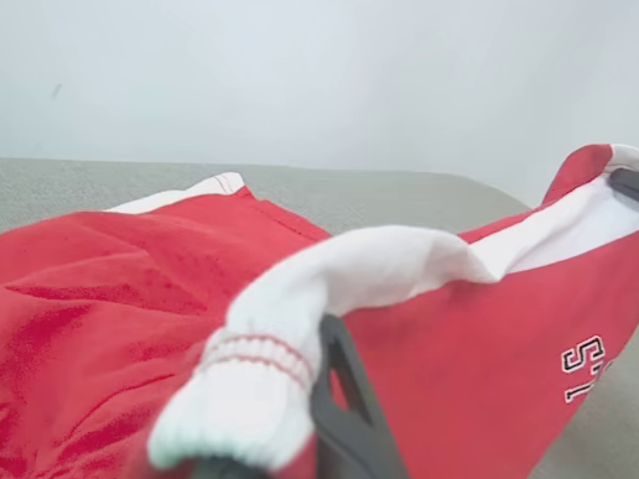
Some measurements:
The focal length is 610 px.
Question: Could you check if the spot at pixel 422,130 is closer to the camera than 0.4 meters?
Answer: no

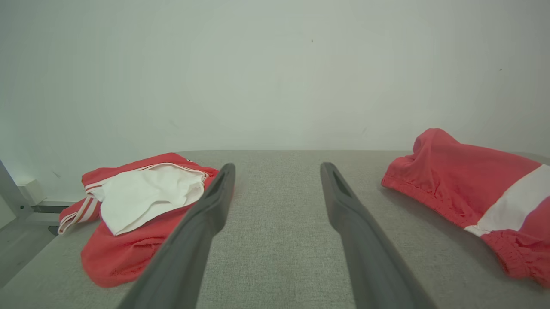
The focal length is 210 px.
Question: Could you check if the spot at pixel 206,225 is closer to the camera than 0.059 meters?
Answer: no

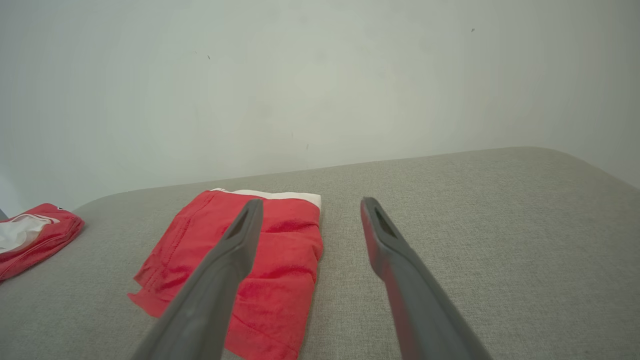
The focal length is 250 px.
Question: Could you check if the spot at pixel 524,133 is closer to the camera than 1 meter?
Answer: yes

